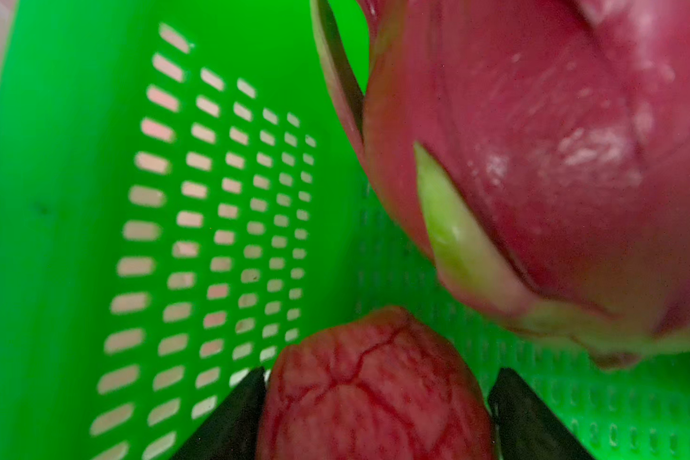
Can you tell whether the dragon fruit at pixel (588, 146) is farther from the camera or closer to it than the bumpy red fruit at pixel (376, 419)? closer
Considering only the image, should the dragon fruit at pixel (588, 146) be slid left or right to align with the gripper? left
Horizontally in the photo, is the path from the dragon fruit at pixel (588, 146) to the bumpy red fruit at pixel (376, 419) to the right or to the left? left
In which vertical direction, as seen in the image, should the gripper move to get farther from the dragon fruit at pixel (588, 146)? down
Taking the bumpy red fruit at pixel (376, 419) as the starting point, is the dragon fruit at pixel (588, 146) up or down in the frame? up
